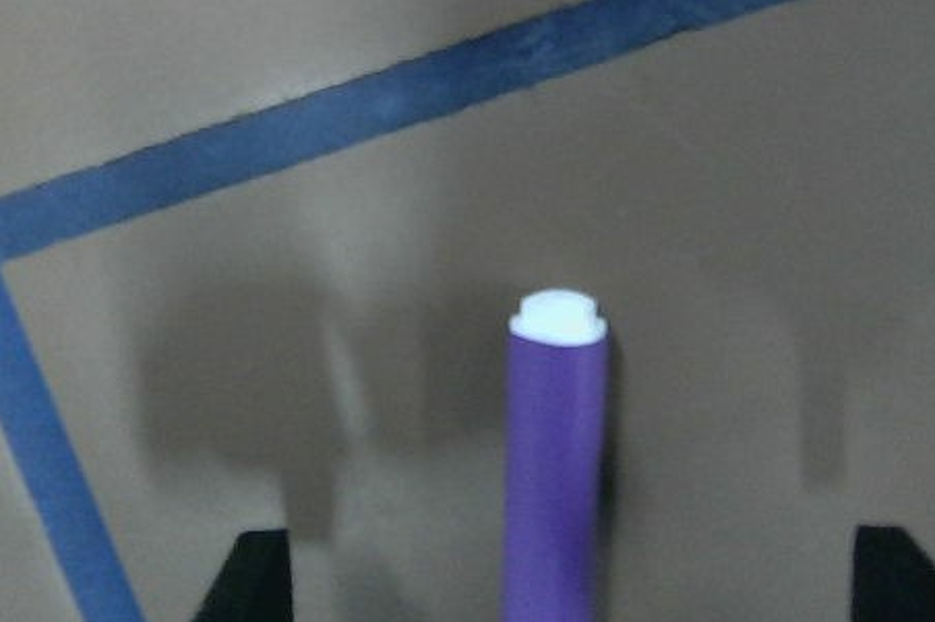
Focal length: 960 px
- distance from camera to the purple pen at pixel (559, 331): 15.0 cm.
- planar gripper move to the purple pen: Left 0.3 cm / up 3.8 cm.
